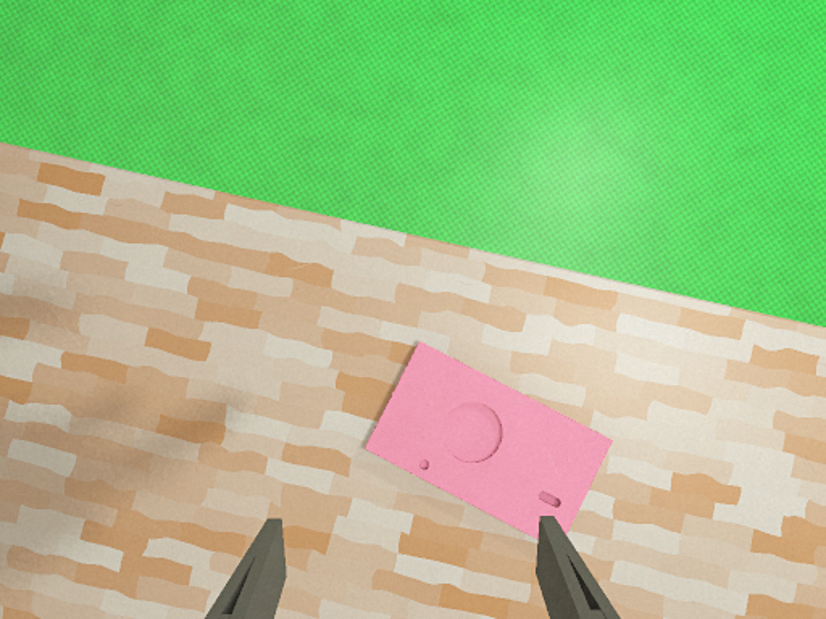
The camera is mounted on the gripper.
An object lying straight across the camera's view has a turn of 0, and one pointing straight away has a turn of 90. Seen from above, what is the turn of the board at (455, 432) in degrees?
27°
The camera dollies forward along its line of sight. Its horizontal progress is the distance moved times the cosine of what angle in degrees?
87°
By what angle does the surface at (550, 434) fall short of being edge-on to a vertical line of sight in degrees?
90°
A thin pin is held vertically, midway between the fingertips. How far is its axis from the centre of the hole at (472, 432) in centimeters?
5.0cm
